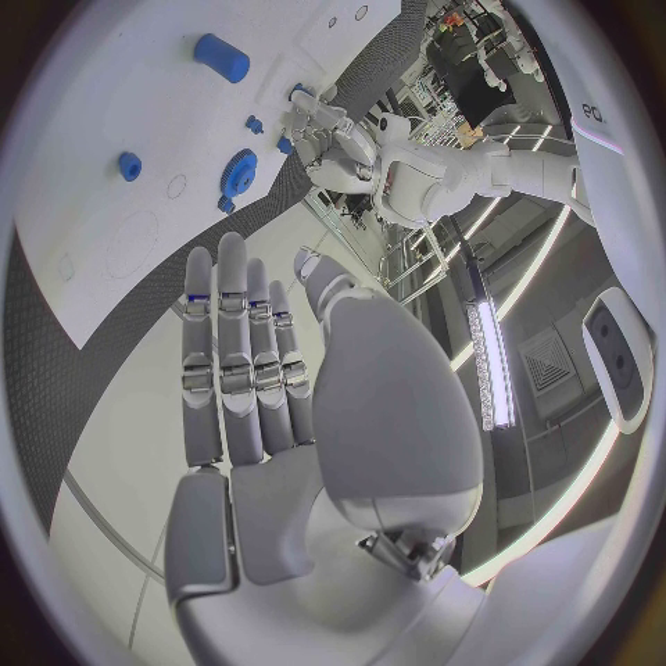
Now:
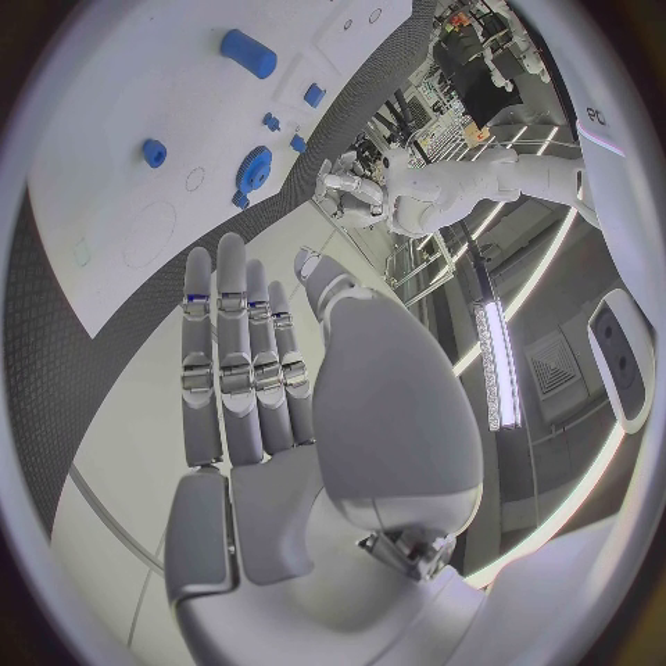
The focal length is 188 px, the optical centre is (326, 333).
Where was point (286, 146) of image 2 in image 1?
[272, 148]
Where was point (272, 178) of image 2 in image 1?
[258, 181]
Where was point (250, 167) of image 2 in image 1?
[234, 171]
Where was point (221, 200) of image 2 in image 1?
[205, 206]
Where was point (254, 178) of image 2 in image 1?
[239, 182]
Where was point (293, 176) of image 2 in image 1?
[283, 178]
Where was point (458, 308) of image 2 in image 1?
[452, 307]
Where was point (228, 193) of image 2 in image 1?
[212, 198]
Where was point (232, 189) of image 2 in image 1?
[216, 194]
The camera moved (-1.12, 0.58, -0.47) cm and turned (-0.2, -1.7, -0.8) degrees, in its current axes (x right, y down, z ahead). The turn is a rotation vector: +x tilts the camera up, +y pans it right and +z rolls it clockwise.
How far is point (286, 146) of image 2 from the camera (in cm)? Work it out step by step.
Match in image 1: (272, 148)
Lens distortion: too large to triangulate
Estimated depth ≈ 25.8 cm
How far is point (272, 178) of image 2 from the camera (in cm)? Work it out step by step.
Match in image 1: (258, 181)
Lens distortion: too large to triangulate
Estimated depth ≈ 31.0 cm
